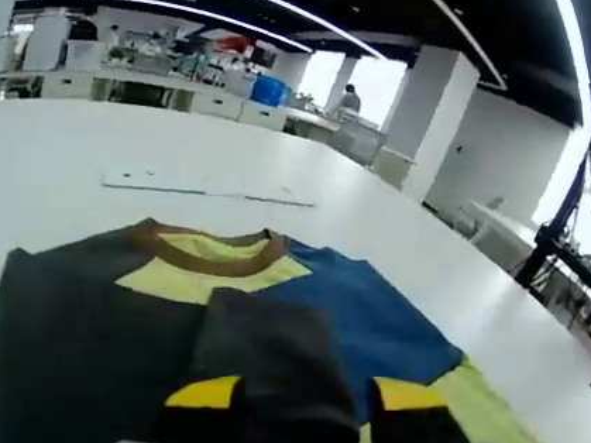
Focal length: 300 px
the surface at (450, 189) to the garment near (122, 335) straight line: 5.11 m
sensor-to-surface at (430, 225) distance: 0.62 m
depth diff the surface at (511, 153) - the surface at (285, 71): -2.77 m
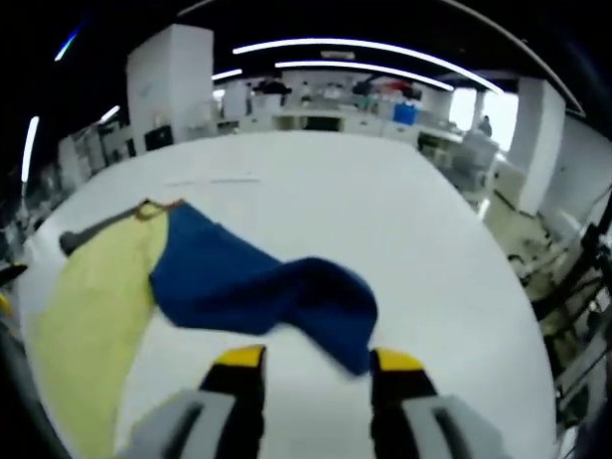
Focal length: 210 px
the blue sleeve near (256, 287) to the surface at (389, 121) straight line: 2.27 m
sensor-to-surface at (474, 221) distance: 0.26 m
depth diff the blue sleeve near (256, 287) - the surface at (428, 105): -3.85 m
